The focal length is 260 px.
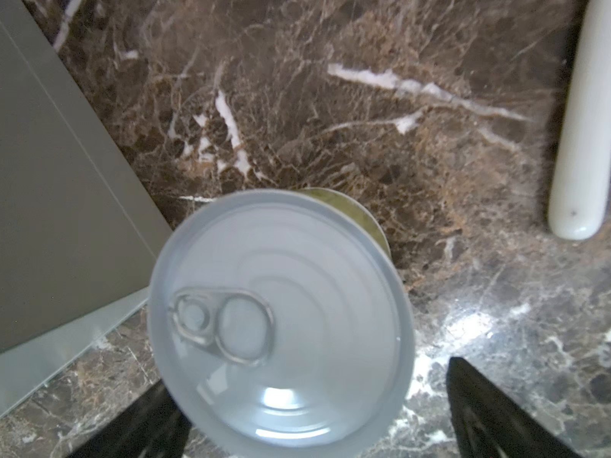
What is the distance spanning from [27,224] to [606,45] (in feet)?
0.674

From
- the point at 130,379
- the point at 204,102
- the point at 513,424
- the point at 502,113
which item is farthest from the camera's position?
the point at 130,379

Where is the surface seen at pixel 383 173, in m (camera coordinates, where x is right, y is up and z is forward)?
(0.036, 0.024, 0.114)

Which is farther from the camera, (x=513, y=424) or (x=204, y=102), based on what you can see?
(x=204, y=102)

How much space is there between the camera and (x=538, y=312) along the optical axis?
10.7 centimetres

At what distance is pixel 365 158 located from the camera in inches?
4.55

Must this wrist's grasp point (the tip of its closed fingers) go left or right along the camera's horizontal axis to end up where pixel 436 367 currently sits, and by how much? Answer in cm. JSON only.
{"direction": "right", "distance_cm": 5.9}

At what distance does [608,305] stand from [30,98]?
26.3 centimetres

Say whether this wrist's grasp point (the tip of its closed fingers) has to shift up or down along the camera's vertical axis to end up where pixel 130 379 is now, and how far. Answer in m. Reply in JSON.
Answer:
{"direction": "down", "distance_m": 0.039}

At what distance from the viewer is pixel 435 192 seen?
11.0cm

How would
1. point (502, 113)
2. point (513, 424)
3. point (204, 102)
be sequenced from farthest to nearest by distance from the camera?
1. point (204, 102)
2. point (502, 113)
3. point (513, 424)

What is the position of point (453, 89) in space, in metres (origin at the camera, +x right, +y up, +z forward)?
(0.062, 0.055, 0.103)

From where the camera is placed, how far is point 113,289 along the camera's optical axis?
0.330 ft

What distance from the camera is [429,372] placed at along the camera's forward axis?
0.123 m

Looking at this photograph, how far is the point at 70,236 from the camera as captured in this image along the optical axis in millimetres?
99

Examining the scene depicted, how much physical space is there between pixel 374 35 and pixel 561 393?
0.565 feet

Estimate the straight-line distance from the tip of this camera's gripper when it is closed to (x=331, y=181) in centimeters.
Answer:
7.6

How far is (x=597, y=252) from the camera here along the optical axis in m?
0.098

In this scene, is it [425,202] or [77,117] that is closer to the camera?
[425,202]

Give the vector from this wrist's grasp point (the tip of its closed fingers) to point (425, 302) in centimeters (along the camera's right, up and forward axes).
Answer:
(5.2, 1.7, 2.4)

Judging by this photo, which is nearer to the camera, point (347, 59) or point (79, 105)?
point (347, 59)

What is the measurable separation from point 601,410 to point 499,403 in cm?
9.5

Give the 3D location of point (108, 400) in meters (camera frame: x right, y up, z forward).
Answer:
(-0.128, -0.105, 0.178)

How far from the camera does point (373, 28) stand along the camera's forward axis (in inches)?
4.20

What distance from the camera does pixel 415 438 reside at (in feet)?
0.428

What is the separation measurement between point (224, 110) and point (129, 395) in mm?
176

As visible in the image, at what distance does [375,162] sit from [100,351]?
0.199 metres
